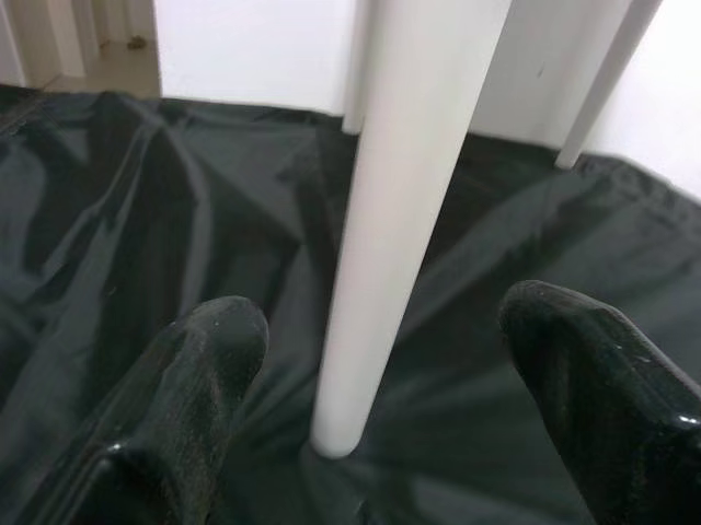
farther from camera: the surface at (203, 427) than the surface at (405, 158)?
=> No
How much more distant than the surface at (589, 429) is the surface at (412, 166) (inches)?
=> About 2.5 inches
From where the camera stands, is the surface at (418, 133) or the surface at (549, 373) closer?
=> The surface at (549, 373)
